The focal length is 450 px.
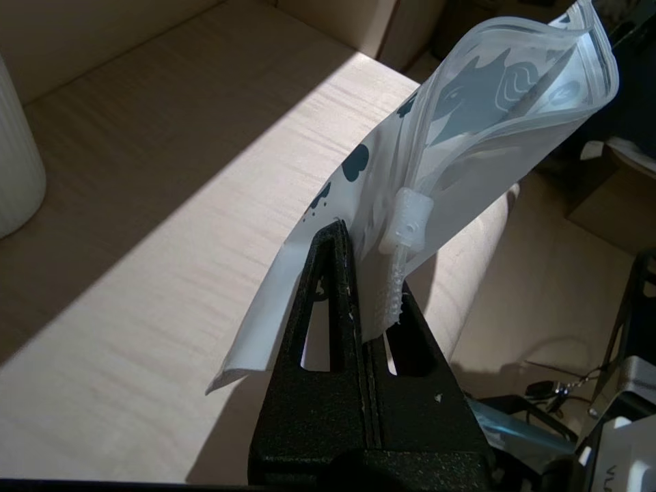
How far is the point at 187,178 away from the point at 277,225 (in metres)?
0.074

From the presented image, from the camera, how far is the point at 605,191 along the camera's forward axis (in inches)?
54.66

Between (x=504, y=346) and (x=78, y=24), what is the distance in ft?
3.878

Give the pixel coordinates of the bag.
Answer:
[486, 116]

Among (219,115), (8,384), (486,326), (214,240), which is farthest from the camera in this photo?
(486,326)

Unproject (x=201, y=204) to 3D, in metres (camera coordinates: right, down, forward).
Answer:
(-0.089, -0.029, 0.310)

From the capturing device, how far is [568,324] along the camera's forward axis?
1.305 m

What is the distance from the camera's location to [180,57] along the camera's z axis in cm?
39.5

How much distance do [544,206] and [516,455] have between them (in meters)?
0.987

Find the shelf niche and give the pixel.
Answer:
(144, 119)

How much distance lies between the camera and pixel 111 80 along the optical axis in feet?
1.172

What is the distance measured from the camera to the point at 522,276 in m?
1.357

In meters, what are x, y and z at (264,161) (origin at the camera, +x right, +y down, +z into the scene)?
(-0.049, -0.066, 0.348)

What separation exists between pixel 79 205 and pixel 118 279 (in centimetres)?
6.4

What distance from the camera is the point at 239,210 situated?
31.5 centimetres

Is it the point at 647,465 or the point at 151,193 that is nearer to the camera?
the point at 151,193

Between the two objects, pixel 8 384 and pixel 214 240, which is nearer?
pixel 8 384

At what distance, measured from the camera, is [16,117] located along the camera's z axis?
0.765 feet

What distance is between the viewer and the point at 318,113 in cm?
39.8
